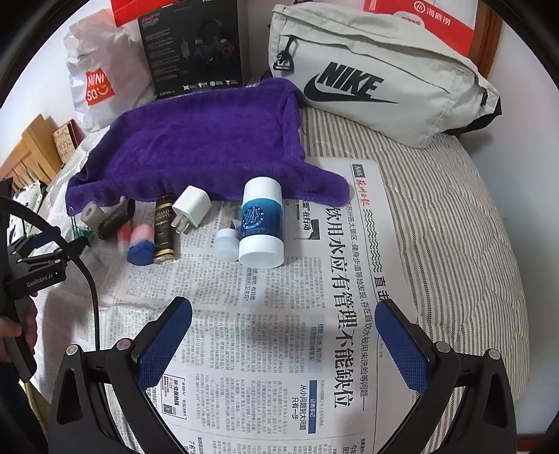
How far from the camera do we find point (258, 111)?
29.7cm

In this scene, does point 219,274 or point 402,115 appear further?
point 402,115

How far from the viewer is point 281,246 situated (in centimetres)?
16.6

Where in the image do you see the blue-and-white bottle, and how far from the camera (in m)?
(261, 223), 0.166 m

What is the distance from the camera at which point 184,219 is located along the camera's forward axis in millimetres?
192

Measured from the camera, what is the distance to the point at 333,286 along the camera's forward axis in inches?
6.79

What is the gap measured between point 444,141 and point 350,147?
241 mm

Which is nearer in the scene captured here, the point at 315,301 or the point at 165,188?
the point at 315,301

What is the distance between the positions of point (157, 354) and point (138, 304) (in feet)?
0.396

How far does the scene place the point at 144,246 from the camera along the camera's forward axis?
0.548ft

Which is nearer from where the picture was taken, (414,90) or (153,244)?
(153,244)

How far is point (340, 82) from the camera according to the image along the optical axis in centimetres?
24.6

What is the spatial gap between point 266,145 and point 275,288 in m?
0.180

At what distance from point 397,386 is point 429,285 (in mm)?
101

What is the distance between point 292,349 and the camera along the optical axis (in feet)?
0.481

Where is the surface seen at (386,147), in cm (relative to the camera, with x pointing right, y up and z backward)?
(15.3, 13.5, -27.4)

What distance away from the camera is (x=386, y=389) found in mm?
130

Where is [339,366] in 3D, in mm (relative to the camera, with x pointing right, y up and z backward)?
(43, -100, -142)
